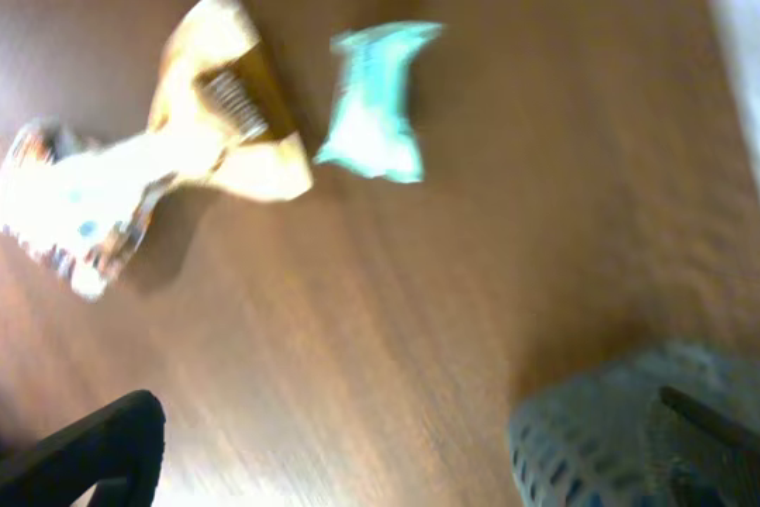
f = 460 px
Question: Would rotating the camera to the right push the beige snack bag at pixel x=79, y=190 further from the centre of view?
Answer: yes

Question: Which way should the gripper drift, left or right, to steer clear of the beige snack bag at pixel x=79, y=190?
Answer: right

